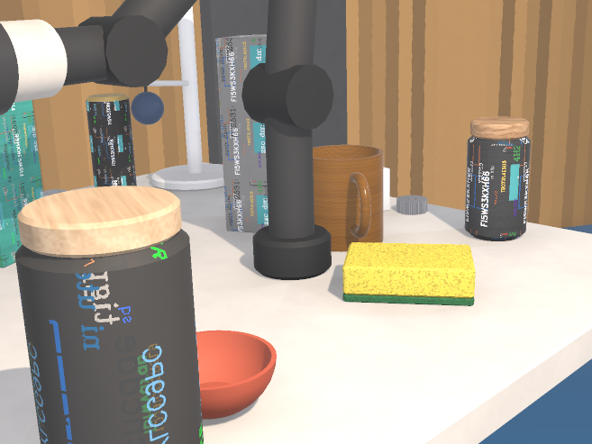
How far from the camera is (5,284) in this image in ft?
2.242

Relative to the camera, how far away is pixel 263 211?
807 millimetres

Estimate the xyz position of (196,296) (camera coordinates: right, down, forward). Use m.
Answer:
(-0.083, 0.063, 0.640)

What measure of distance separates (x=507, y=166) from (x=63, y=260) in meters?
0.520

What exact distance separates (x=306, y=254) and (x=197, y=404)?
0.307m

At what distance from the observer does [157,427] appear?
343mm

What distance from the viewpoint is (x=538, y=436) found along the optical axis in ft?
6.715

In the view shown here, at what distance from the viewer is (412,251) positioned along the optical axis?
2.111ft

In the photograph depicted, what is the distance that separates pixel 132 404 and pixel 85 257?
0.229ft

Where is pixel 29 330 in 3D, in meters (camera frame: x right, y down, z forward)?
(-0.119, 0.049, 0.338)

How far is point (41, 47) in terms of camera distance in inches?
20.17

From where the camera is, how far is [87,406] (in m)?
0.331

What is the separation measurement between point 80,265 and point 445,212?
61.8 cm

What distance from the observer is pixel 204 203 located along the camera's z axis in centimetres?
94.9

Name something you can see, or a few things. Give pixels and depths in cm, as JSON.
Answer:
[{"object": "sponge", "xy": [409, 274], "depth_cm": 60.5}, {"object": "jar", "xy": [110, 319], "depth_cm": 32.1}, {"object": "can", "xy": [111, 140], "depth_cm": 93.2}]

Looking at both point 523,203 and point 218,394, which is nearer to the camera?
point 218,394
